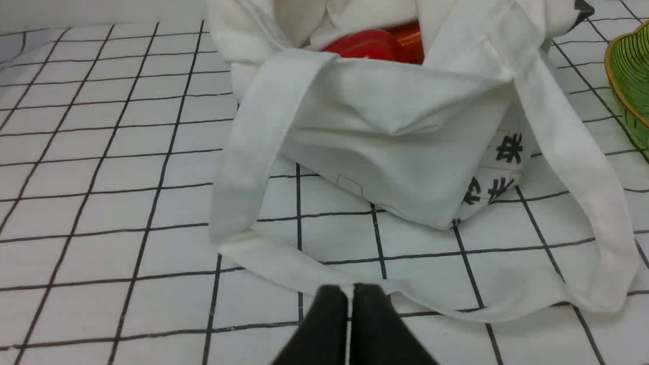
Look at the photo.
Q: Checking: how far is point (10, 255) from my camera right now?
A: In this image, the depth of point (10, 255) is roughly 0.311 m.
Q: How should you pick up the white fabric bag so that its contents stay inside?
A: Grasp it by its strap or handle and lift slowly, keeping the opening facing up.
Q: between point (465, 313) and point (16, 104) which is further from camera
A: Of point (465, 313) and point (16, 104), the one with the larger depth is point (16, 104).
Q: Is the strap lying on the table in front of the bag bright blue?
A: No, the strap is white.
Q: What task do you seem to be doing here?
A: You seem to be reaching toward a white fabric bag, perhaps to grab its strap or take something out of it.
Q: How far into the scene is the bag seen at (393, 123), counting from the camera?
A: In camera coordinates, the bag seen at (393, 123) has a depth of 0.245 m.
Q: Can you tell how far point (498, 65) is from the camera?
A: The distance between the lens and point (498, 65) is 0.247 m.
